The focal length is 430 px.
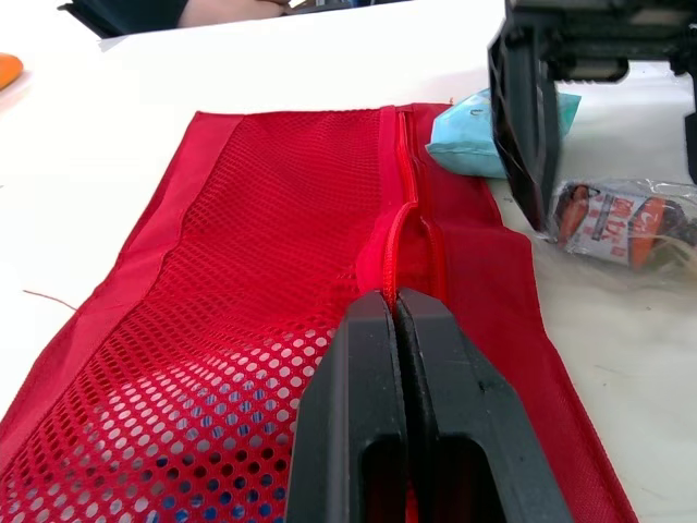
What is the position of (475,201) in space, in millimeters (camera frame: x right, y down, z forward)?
(58, -29, 195)

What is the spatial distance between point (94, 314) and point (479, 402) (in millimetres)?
172

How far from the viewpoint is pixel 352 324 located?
3.00 inches

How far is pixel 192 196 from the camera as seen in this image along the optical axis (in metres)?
0.232

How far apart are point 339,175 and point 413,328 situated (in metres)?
0.159

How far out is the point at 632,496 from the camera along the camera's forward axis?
0.111 meters

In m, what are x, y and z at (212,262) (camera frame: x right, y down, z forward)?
(-0.060, -0.001, 0.187)

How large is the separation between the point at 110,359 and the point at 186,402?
4.4 centimetres

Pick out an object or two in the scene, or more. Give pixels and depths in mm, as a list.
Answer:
- light blue packet [468, 136]: 196 mm

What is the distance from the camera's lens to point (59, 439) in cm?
11.5

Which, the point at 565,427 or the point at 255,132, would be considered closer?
the point at 565,427

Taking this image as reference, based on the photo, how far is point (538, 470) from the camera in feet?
0.180

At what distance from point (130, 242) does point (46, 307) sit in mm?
48

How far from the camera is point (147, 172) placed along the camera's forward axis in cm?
27.5

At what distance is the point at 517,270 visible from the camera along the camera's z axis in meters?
0.161

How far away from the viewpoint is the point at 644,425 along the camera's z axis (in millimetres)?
123

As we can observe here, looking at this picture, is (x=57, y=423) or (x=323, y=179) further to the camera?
(x=323, y=179)

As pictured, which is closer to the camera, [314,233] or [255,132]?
[314,233]
